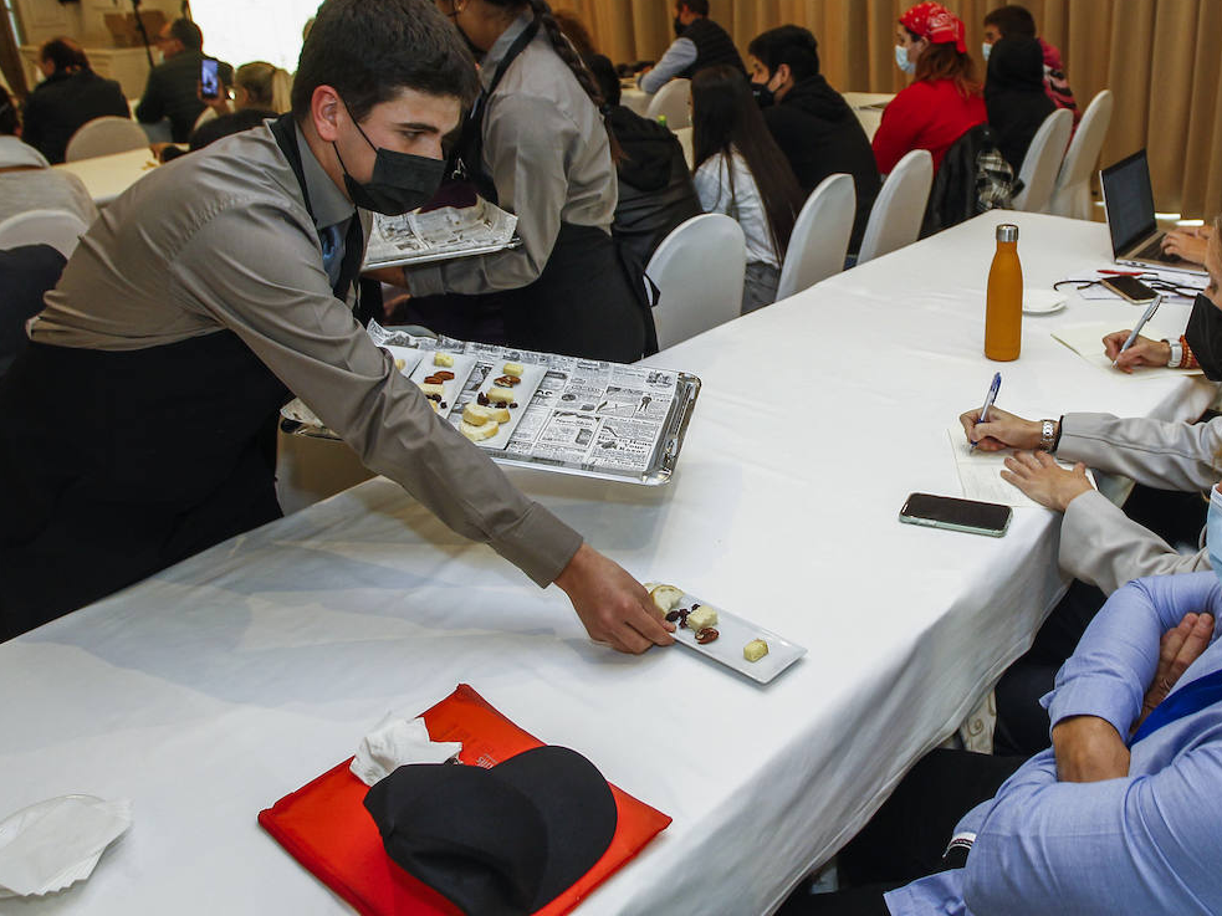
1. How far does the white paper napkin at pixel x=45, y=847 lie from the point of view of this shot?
3.6ft
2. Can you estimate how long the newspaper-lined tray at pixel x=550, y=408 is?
1.6ft
